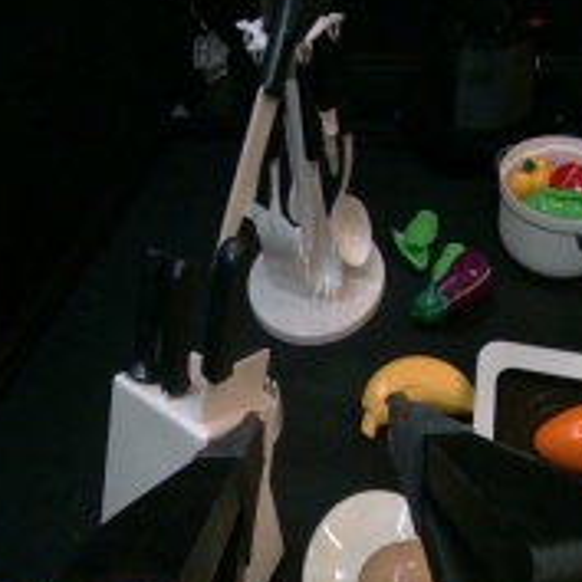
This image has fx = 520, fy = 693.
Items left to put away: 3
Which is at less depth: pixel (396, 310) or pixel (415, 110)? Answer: pixel (396, 310)
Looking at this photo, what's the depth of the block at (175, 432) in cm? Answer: 25.2
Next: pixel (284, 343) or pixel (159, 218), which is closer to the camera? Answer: pixel (284, 343)
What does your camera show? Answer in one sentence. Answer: A dark countertop holds a knife block, a stand of kitchen utensils, a plate, a tray, a pot and several toy fruits and vegetables, with my gripper's jaws in the foreground.
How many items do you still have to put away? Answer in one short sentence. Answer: I have 3 items left to put away.
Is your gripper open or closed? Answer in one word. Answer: Open
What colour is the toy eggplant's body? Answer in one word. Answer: Purple
